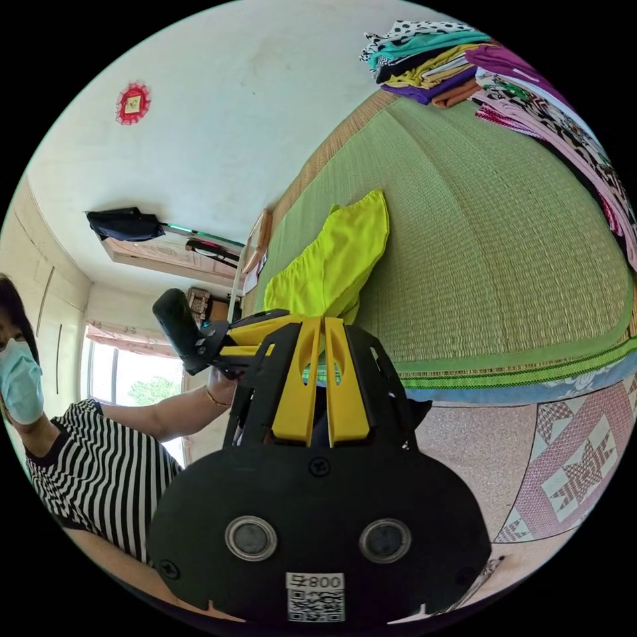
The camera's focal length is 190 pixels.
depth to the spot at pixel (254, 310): 42.9 inches
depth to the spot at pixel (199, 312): 96.5 inches
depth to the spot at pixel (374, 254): 13.5 inches
